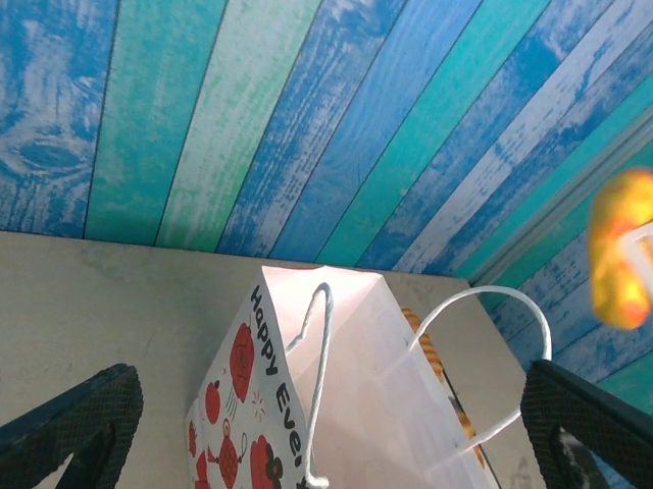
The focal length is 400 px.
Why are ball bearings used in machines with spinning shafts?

They cut friction by letting the parts roll instead of slide against each other.

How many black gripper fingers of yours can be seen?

Two

I want to know how far the surface at (x=228, y=188) is from the camera. (Unit: millimeters) Digits only.

581

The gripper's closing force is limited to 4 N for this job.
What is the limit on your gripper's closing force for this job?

4 N

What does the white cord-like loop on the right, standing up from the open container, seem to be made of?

It seems to be made of twisted paper or cord.

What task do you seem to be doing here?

Handling a paper gift bag

At what distance from the camera does the surface at (x=324, y=86) appear (millimeters)? Digits only.

513

